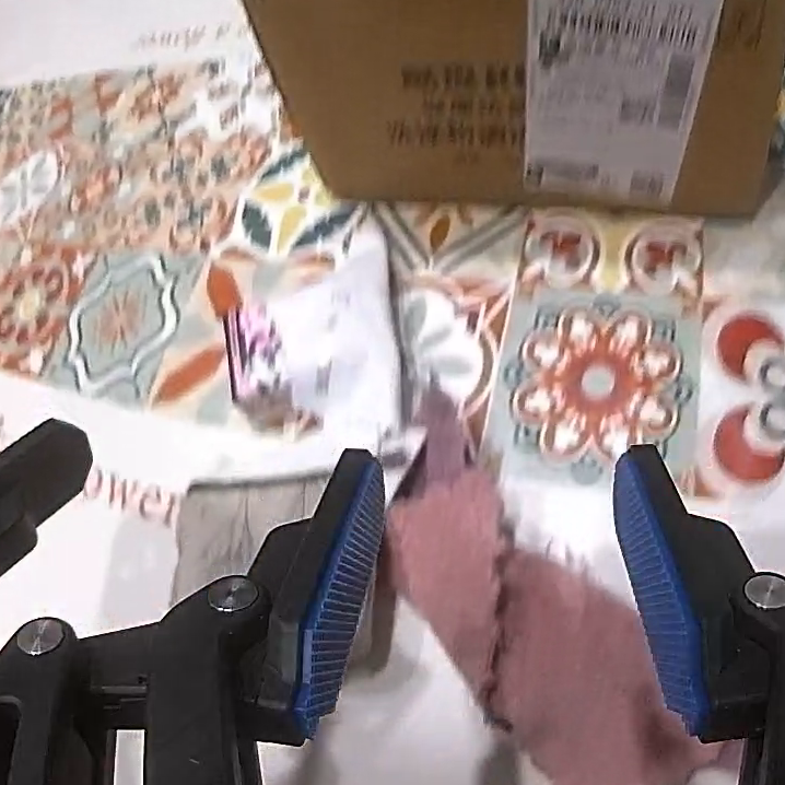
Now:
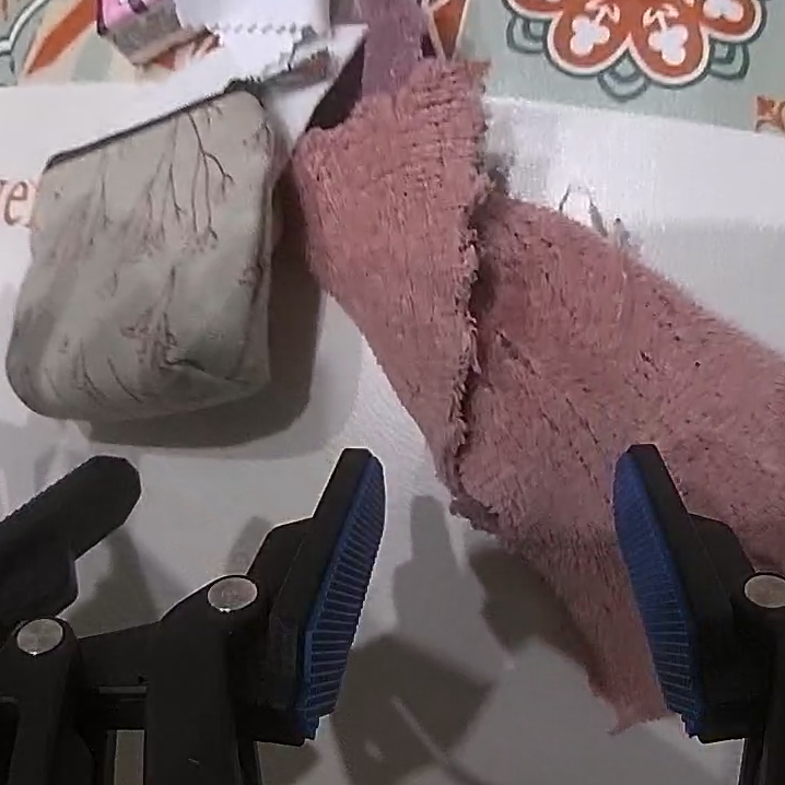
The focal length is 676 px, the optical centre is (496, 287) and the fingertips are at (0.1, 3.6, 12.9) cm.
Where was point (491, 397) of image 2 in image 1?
[509, 660]
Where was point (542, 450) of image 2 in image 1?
[538, 690]
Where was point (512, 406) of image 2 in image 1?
[520, 665]
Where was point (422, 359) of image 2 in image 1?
[467, 638]
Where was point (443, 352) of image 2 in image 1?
[480, 634]
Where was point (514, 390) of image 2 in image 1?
[522, 657]
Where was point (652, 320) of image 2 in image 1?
[602, 616]
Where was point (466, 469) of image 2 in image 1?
[493, 700]
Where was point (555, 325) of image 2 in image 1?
[544, 620]
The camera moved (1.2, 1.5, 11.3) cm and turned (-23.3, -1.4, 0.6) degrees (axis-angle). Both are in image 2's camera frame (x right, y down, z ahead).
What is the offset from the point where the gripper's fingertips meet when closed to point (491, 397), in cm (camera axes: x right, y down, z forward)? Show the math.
In image 1: (509, 660)
Lens distortion: too large to triangulate
Estimated depth ~ 14.1 cm
Right of the camera = (x - centre x) * depth / focal length = (491 - 496) * 14.1 / 676 = -0.1 cm
Down from the camera = (y - centre y) * depth / focal length = (397 - 287) * 14.1 / 676 = 2.3 cm
From the fingertips = (right, down, depth) - fingertips = (-0.1, 2.3, 14.1) - (0.1, 3.6, 12.9) = (-0.2, -1.3, 1.2) cm
Would closing now pinch that exact spot? maybe
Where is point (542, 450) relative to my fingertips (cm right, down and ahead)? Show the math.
In image 1: (538, 690)
Lens distortion: too large to triangulate
Estimated depth ~ 13.7 cm
Right of the camera = (x - centre x) * depth / focal length = (542 - 496) * 13.7 / 676 = 0.9 cm
Down from the camera = (y - centre y) * depth / focal length = (450 - 287) * 13.7 / 676 = 3.3 cm
From the fingertips = (right, down, depth) - fingertips = (0.9, 3.3, 13.7) - (0.1, 3.6, 12.9) = (0.8, -0.3, 0.8) cm
Would closing now pinch that exact spot? maybe
